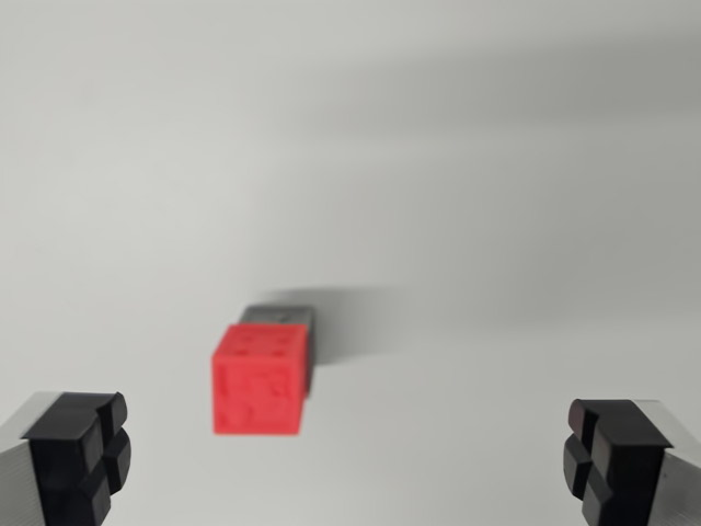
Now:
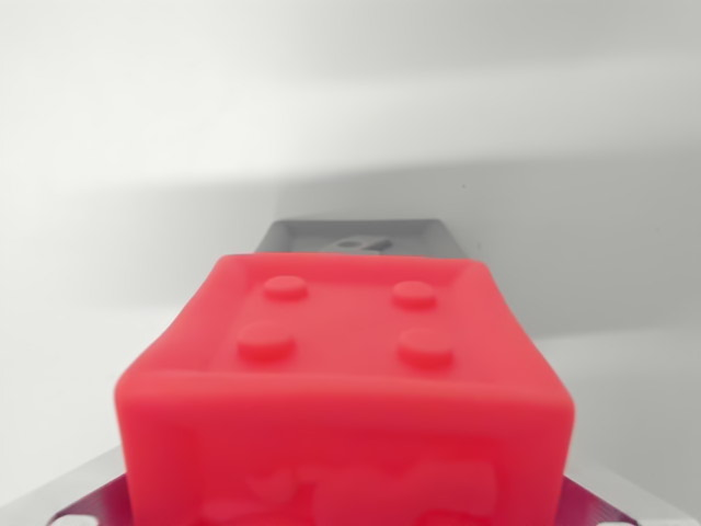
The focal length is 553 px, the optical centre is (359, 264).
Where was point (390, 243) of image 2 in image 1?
[289, 317]
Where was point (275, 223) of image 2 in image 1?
[246, 307]
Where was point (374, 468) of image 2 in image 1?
[258, 380]
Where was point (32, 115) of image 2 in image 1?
[152, 267]
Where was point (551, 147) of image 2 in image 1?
[352, 279]
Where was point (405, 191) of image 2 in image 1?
[297, 295]
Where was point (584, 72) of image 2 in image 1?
[362, 252]
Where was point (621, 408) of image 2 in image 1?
[393, 382]
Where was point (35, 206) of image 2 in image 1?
[151, 301]
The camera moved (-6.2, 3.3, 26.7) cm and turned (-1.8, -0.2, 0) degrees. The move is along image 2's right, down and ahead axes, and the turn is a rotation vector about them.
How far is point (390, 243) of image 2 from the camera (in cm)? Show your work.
Same point in image 1: (289, 317)
Lens distortion: small
With the camera's turn undone = (289, 317) rotated by (1.8, 0.2, 0) degrees = (291, 299)
Shift in x = 291 - 390 = -99 px
Pixels from centre = 291 - 359 = -68 px
Depth = (focal length * move right - pixels from centre * move ahead) / shift = (553 * (-6.2) - (-68) * 26.7) / (-99) = (-3428.6 - (-1815.6)) / (-99) = -1613 / (-99) = 16.3 cm
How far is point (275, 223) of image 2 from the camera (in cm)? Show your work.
Same point in image 1: (246, 307)
Lens distortion: small
With the camera's turn undone = (246, 307) rotated by (1.8, 0.2, 0) degrees = (248, 290)
Shift in y = 290 - 223 = 67 px
Pixels from centre = 290 - 264 = 26 px
Depth = (focal length * move down - pixels from centre * move ahead) / shift = (553 * 3.3 - 26 * 26.7) / 67 = (1824.9 - 694.2) / 67 = 1130.7 / 67 = 16.9 cm
